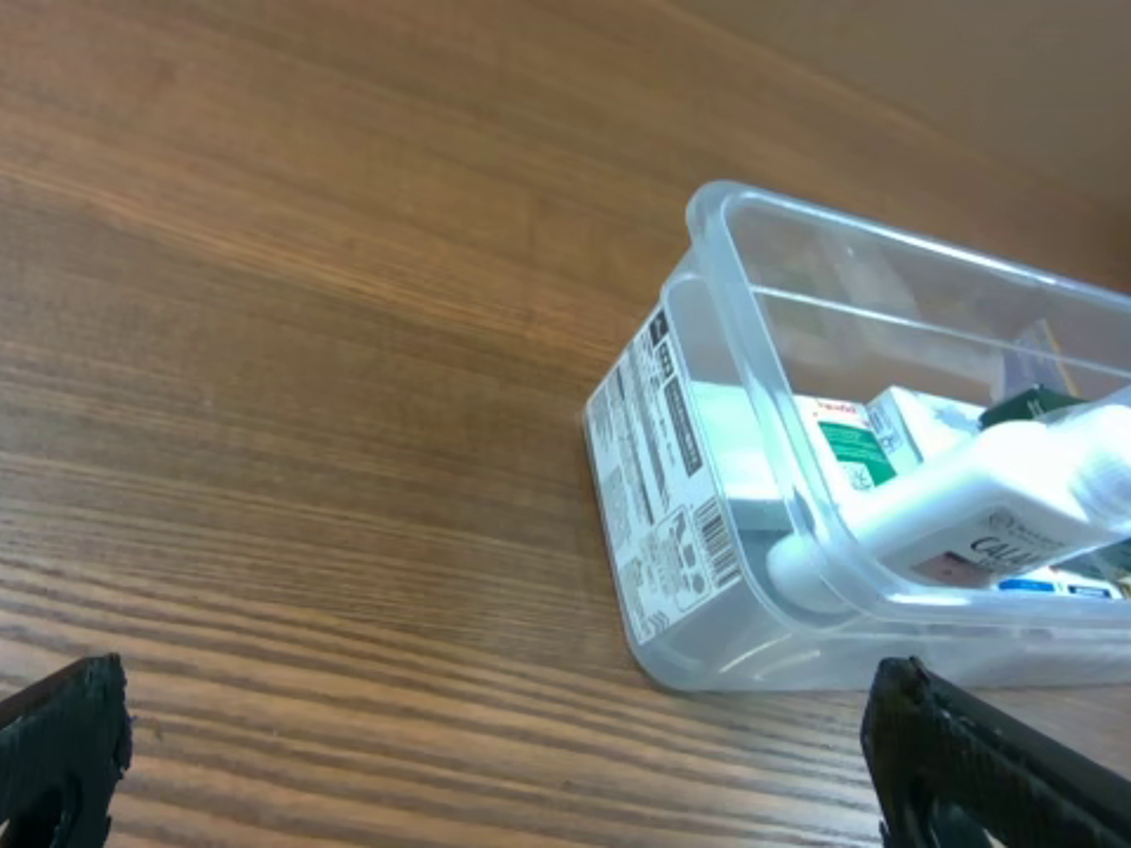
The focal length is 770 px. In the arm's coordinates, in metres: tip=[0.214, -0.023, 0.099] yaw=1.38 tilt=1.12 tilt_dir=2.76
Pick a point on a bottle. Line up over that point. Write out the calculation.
Bottle: pixel (1042, 493)
Spot straight below the gripper: (319, 827)
Offset right in the picture ~ 0.152 m
Offset up in the picture ~ 0.070 m
Picture right, in the arm's axes = (cos(yaw), sin(yaw)) = (cos(1.38), sin(1.38)) = (0.190, 0.982)
Picture up, in the arm's axes = (-sin(yaw), cos(yaw)) = (-0.982, 0.190)
Move = offset right * picture right + offset up * picture up = 0.152 * (0.190, 0.982) + 0.070 * (-0.982, 0.190) = (-0.040, 0.163) m
Goal = tip + move = (0.214, -0.023) + (-0.040, 0.163) = (0.174, 0.140) m
Distance to move = sqrt((-0.040)**2 + 0.163**2) = 0.168 m
Already lined up (within 0.02 m)? 0.168 >= 0.02, so no
